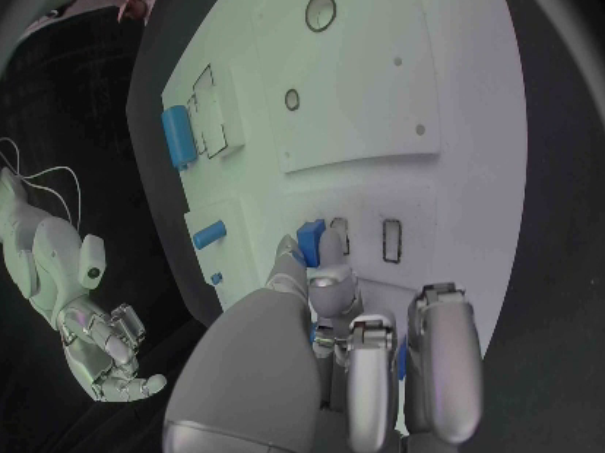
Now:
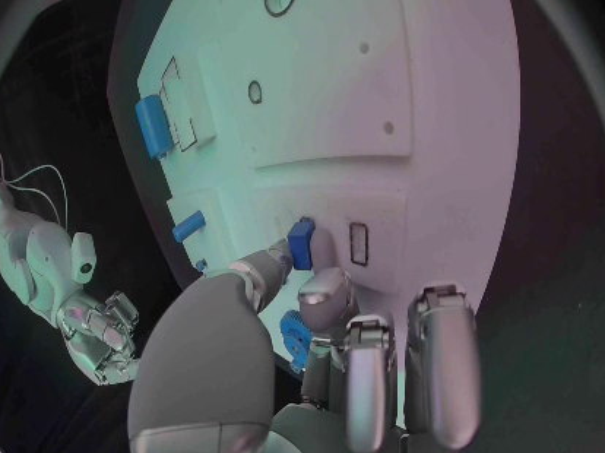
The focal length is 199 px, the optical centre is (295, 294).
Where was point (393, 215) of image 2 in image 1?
[424, 211]
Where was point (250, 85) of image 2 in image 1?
[287, 93]
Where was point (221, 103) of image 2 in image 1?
[253, 111]
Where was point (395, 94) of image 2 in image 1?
[424, 100]
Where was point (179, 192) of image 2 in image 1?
[197, 205]
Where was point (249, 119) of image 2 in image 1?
[284, 125]
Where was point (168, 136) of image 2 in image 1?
[193, 147]
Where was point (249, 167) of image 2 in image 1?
[279, 173]
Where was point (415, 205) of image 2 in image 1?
[444, 199]
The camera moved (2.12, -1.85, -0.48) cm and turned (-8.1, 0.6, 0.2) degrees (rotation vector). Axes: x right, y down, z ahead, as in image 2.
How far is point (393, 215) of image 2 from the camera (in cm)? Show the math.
Match in image 1: (424, 211)
Lens distortion: too large to triangulate
Depth by eye ~ 9.8 cm
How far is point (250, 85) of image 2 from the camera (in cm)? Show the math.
Match in image 1: (287, 93)
Lens distortion: too large to triangulate
Depth by eye ~ 9.7 cm
